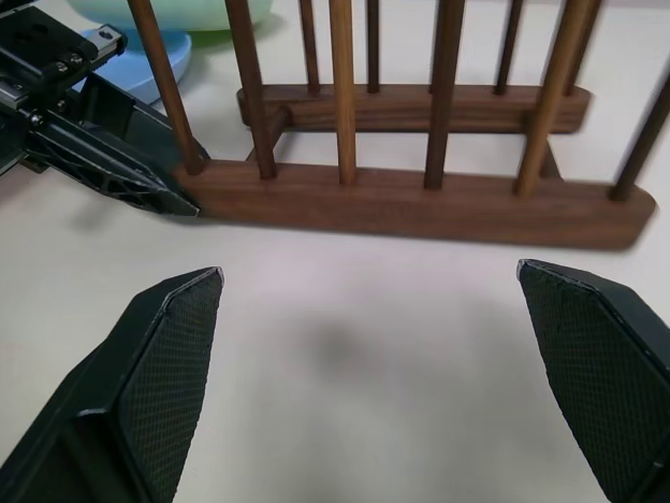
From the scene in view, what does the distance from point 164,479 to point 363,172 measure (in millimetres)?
155

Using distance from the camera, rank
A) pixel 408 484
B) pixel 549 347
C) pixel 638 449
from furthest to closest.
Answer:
pixel 408 484, pixel 549 347, pixel 638 449

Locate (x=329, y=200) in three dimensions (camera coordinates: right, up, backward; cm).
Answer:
(-0.3, 2.3, -19.4)

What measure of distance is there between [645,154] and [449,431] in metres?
0.124

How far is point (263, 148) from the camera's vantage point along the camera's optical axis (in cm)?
19.0

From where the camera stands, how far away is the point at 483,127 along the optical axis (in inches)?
10.44

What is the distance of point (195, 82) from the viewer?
0.358 meters

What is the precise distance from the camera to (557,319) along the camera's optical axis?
86mm

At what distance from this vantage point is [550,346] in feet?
0.291

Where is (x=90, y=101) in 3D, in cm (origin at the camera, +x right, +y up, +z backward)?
(-12.2, 7.5, -21.0)

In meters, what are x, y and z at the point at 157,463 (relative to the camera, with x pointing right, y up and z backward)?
(-0.028, -0.033, -0.065)

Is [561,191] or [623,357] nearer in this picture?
[623,357]

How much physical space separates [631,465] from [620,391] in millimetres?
11

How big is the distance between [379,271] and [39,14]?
18.7cm

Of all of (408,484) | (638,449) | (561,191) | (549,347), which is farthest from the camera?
(561,191)

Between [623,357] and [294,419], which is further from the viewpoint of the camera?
[294,419]

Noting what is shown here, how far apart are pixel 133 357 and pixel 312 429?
0.091 m

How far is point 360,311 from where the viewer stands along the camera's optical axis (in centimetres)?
17.4

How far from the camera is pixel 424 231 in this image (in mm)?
195

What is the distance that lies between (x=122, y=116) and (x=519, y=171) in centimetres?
19.8

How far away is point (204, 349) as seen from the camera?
0.293ft

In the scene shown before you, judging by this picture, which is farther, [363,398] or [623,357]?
[363,398]

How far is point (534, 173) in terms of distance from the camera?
17.2cm
